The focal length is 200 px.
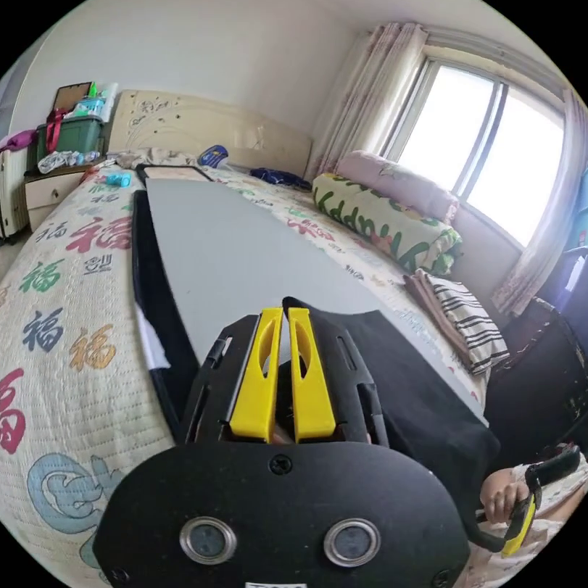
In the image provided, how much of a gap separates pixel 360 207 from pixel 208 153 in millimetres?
1932

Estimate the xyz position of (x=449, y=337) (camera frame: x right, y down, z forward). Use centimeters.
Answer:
(66.4, 17.6, 70.3)

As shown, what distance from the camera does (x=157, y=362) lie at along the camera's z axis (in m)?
0.256

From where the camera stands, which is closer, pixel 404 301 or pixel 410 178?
pixel 404 301

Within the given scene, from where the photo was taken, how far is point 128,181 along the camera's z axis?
34.05 inches

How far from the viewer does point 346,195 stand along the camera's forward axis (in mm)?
1573

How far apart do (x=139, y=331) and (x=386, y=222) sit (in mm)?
1523

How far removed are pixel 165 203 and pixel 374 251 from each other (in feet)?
4.207

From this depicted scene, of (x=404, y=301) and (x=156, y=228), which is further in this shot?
(x=404, y=301)

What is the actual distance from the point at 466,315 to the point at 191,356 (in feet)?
3.411

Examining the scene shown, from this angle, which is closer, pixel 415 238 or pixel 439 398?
pixel 439 398

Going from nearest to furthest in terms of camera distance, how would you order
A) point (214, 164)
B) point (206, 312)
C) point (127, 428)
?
point (127, 428), point (206, 312), point (214, 164)

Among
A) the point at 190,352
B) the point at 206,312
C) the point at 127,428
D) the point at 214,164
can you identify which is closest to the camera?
the point at 127,428

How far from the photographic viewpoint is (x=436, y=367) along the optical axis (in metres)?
0.475

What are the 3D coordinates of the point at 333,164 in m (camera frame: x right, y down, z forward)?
(0.525, -1.707, 2.363)

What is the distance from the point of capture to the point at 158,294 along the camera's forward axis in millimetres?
358

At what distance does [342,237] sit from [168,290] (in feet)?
3.717

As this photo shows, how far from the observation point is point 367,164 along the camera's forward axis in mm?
1584

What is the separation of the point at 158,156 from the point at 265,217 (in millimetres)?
1566

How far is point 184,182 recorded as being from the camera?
3.875 feet

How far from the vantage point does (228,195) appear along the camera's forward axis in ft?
3.818

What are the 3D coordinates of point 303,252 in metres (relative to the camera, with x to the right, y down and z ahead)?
(0.036, -0.159, 0.771)

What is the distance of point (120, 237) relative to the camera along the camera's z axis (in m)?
0.479
